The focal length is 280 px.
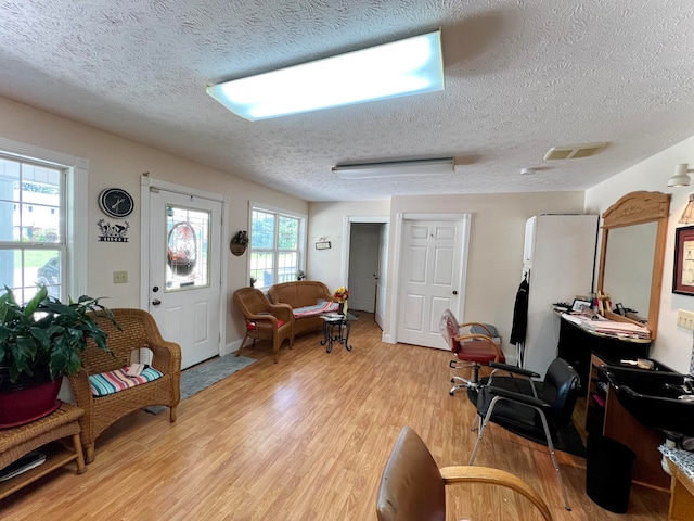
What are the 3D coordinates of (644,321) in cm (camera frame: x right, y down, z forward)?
(230, 47, 218)

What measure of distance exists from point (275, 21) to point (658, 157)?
2912 millimetres

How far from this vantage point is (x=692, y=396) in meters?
1.50

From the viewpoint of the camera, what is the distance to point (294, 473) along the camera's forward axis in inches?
70.6

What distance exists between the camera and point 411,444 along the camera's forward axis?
1.07 m

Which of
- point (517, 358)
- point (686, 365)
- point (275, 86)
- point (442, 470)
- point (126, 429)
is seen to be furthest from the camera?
point (517, 358)

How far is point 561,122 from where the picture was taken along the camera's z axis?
1.81 meters

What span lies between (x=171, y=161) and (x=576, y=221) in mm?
4354

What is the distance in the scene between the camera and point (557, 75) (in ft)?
4.43

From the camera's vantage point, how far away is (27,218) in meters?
1.99

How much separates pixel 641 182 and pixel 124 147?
445cm

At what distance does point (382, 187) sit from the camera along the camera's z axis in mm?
3838

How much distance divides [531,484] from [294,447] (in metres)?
1.57

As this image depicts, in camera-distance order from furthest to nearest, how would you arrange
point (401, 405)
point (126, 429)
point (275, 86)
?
1. point (401, 405)
2. point (126, 429)
3. point (275, 86)

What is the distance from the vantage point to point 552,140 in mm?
2100

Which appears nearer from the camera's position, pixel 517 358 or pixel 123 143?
pixel 123 143

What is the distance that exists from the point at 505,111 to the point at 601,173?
192 centimetres

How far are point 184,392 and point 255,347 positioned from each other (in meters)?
1.31

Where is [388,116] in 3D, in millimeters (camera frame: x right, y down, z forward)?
(270, -931, 1829)

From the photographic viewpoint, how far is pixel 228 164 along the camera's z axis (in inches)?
121

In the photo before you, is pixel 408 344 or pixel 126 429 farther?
pixel 408 344

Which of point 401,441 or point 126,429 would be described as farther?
point 126,429

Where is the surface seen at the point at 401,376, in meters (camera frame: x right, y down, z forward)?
(0.63, 1.34, 3.27)
